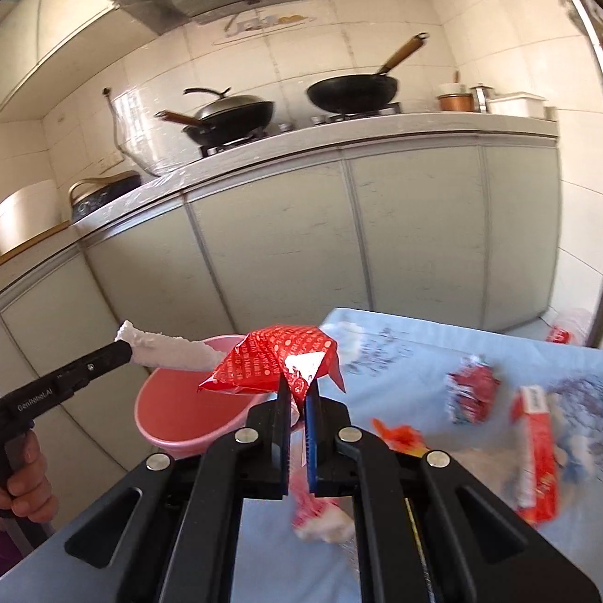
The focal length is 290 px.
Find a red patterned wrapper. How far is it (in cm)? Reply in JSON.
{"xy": [300, 352], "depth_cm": 12.4}
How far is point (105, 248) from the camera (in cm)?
67.8
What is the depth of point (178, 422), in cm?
44.1
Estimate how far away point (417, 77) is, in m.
0.872
